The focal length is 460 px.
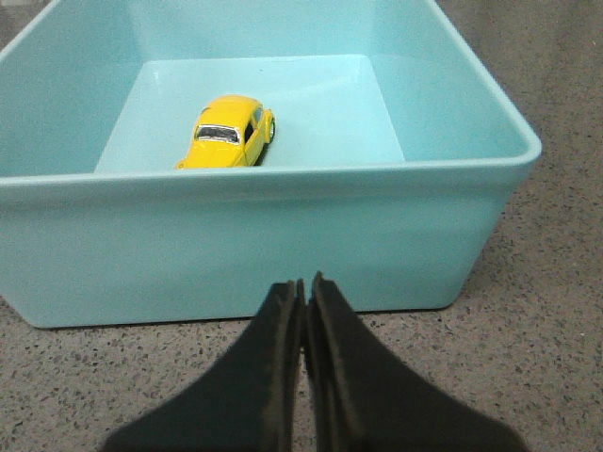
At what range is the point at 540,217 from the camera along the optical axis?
0.950ft

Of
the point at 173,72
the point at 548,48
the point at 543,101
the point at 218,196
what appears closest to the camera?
the point at 218,196

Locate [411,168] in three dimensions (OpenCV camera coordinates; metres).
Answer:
(0.039, -0.013, 0.164)

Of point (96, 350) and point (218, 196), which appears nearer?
point (218, 196)

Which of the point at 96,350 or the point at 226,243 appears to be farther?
the point at 96,350

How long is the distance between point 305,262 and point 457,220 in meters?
0.07

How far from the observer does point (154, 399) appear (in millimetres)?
207

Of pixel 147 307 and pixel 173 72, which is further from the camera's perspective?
pixel 173 72

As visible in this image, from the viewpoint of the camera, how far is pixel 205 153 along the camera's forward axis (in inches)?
11.47

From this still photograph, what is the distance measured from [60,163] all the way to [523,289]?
0.27m

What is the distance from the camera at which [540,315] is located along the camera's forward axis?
0.777ft

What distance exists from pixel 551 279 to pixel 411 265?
0.10 m

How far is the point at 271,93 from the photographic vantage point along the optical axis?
16.00 inches

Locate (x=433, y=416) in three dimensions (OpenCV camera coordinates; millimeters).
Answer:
(18, 29, 63)

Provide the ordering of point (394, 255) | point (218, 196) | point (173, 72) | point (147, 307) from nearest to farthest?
point (218, 196) → point (394, 255) → point (147, 307) → point (173, 72)

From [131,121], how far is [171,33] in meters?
0.12

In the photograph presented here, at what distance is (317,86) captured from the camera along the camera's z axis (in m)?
0.41

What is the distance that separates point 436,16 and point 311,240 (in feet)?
0.56

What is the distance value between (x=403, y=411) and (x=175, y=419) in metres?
0.03

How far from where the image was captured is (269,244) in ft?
0.63

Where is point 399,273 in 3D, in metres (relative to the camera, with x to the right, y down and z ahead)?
(0.044, 0.031, 0.211)

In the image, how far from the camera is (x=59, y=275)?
0.20 meters

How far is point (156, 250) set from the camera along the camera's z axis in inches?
7.48
